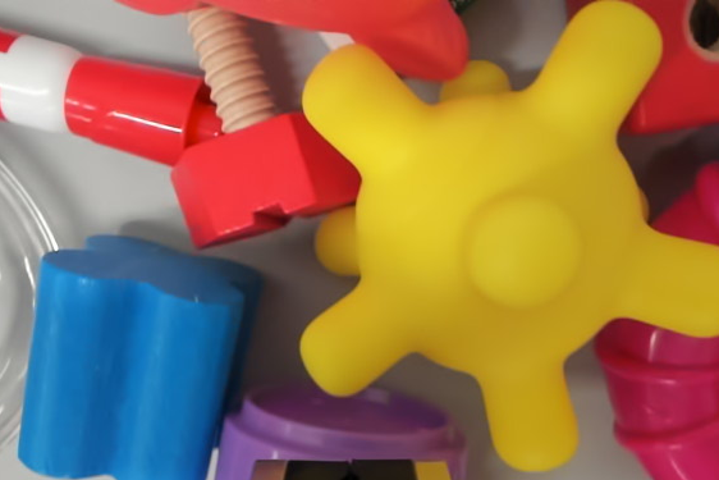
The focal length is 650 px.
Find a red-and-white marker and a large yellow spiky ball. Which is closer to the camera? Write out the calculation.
Red-and-white marker: at (72, 90), depth ≈ 12.1 cm
Large yellow spiky ball: at (513, 245), depth ≈ 8.4 cm
Comparison: 8.4 < 12.1
Answer: large yellow spiky ball
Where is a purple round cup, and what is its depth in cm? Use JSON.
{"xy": [340, 437], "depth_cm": 10.9}
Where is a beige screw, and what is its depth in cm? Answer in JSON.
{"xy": [253, 165], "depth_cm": 11.3}
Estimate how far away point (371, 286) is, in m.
0.104
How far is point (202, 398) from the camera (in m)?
0.119
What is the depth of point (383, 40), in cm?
10.7
